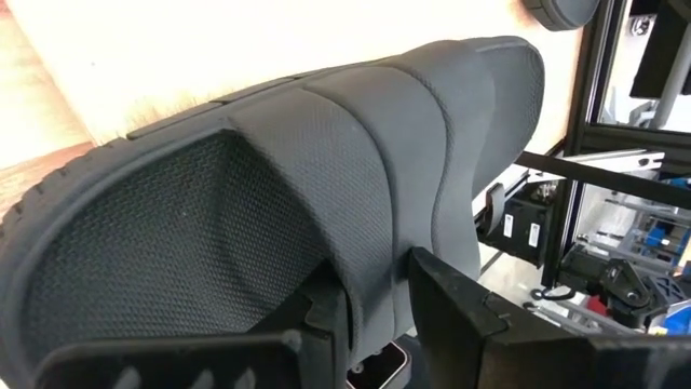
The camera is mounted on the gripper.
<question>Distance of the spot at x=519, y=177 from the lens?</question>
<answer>41.1 cm or so.</answer>
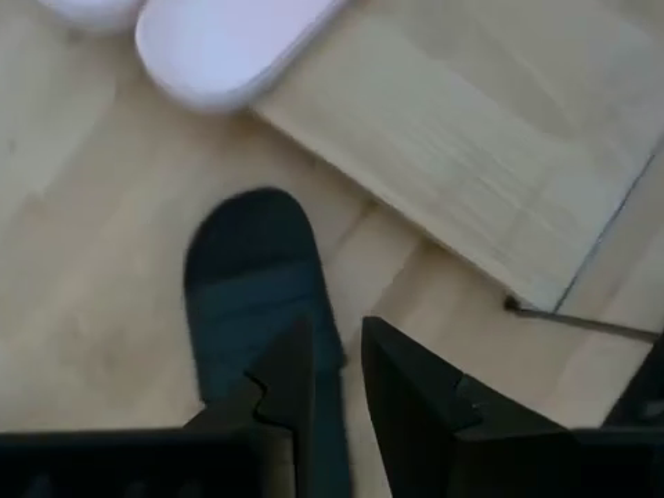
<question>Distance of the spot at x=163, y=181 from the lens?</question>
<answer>30.4 cm or so.</answer>
